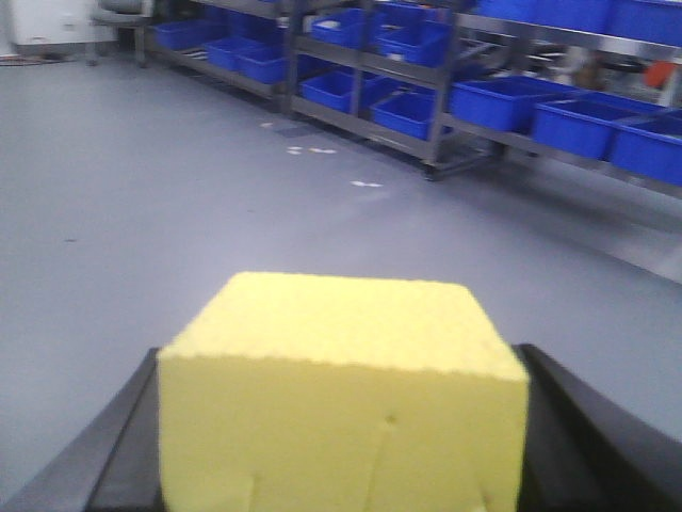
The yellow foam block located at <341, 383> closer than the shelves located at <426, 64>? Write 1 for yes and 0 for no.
1
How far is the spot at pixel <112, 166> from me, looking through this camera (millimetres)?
Maybe 2781 millimetres.
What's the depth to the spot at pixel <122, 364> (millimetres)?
Depth: 1525 millimetres.
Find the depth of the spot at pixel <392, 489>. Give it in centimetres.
It's roughly 7.9 centimetres from the lens.
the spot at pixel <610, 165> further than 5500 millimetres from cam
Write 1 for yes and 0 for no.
0
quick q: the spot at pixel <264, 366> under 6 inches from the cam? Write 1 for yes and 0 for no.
1
